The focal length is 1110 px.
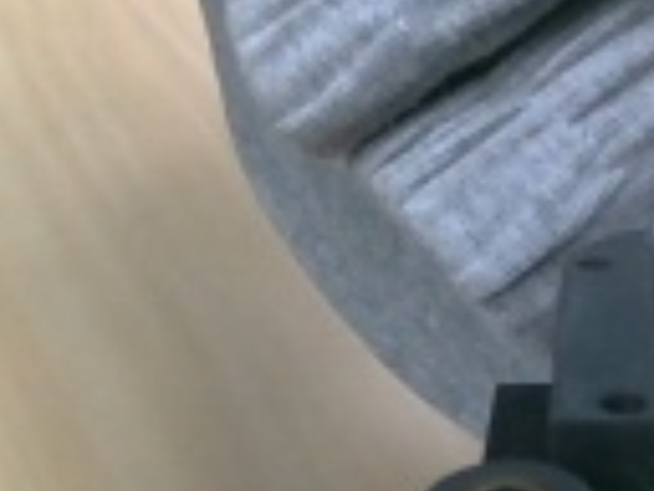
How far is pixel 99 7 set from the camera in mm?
487

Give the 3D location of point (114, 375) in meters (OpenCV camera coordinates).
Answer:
(-0.060, 0.039, 0.356)

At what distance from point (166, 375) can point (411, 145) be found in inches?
9.53

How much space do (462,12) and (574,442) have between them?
0.174 feet

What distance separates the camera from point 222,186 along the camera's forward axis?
39.7 cm

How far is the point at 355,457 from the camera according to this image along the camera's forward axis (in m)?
0.311

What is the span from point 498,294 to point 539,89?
22mm

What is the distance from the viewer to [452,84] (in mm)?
120

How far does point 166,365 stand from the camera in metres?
0.353

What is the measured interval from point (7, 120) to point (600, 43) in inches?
14.61

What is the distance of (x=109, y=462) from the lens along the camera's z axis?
13.21 inches

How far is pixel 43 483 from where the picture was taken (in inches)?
13.32

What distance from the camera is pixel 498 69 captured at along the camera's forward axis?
0.117 metres

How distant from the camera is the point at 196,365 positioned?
349 millimetres

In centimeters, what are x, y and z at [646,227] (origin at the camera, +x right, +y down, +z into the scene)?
(3.1, -0.2, 10.7)

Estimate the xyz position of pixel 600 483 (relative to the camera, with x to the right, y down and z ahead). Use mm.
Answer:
(19, 16, 75)
